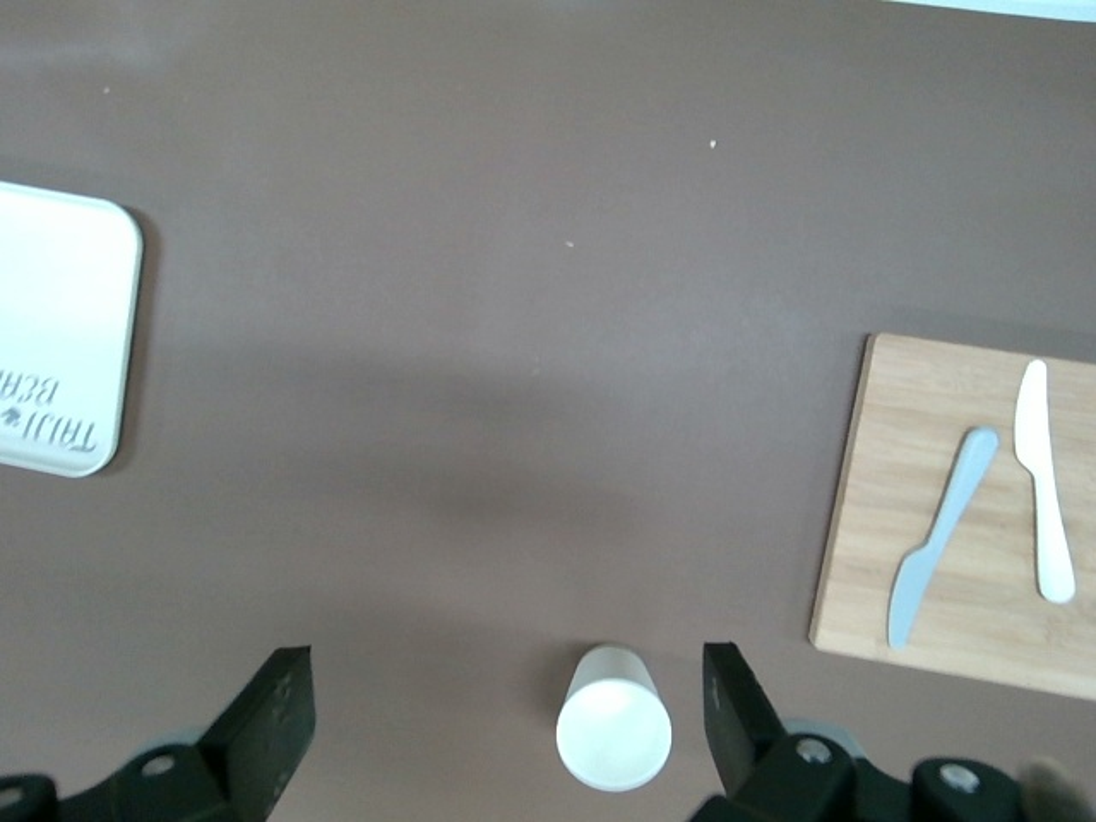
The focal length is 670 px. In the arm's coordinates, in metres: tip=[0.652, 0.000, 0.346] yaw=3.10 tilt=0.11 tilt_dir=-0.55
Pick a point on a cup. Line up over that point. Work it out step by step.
Cup: at (613, 735)
Where the gripper would land: (576, 462)
Error right in the picture: about 0.026 m
Error up in the picture: about -0.178 m
Picture right, in the arm's axes = (cos(yaw), sin(yaw)) = (cos(3.10), sin(3.10)) = (-0.999, 0.042)
Picture up, in the arm's axes = (-sin(yaw), cos(yaw)) = (-0.042, -0.999)
Move = error right * picture right + error up * picture up = 0.026 * (-0.999, 0.042) + (-0.178) * (-0.042, -0.999) = (-0.018, 0.179) m
Target = tip + move = (0.652, 0.000) + (-0.018, 0.179) = (0.634, 0.179) m
Distance to move = sqrt((-0.018)^2 + 0.179^2) = 0.180 m
Lined up to begin with (within 0.02 m)? 0.180 >= 0.02, so no
